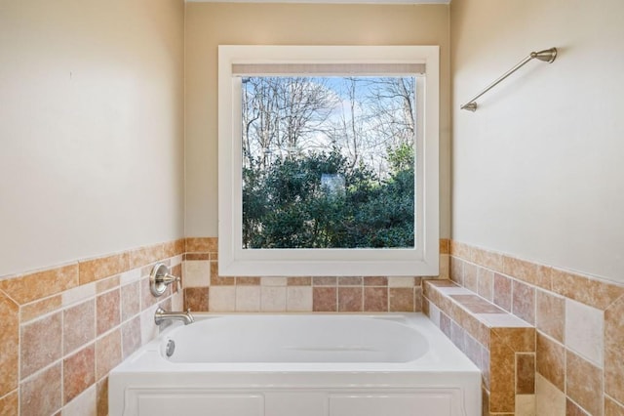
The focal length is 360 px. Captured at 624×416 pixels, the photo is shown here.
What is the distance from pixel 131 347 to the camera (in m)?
1.63

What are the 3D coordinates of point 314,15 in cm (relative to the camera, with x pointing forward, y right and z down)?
(221, 1, -117)

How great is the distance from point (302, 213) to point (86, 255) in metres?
1.26

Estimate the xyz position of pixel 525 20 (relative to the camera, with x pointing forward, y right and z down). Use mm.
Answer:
(1418, 831, -728)

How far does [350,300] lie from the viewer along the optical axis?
224cm

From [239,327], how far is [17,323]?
4.16 ft

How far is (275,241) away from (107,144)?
45.0 inches

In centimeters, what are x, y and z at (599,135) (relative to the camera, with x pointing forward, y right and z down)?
(104, 82, -21)

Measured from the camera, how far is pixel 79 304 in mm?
1285

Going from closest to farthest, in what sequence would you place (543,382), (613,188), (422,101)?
(613,188)
(543,382)
(422,101)

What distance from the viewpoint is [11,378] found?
3.22 ft

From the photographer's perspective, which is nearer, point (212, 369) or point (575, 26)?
point (575, 26)

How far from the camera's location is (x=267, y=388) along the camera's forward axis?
1.43 meters

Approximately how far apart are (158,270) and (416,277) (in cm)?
149

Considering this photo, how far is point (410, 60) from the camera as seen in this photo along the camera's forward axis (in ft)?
7.27

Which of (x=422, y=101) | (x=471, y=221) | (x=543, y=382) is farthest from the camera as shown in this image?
(x=422, y=101)

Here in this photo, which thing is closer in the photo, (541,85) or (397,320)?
(541,85)

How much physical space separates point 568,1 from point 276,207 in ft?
5.55

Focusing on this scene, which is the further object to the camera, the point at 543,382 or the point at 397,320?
the point at 397,320

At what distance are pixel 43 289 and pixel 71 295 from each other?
5.7 inches

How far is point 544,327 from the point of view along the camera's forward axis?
50.3 inches

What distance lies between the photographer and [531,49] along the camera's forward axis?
4.51 ft

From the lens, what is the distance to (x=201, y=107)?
7.36 ft
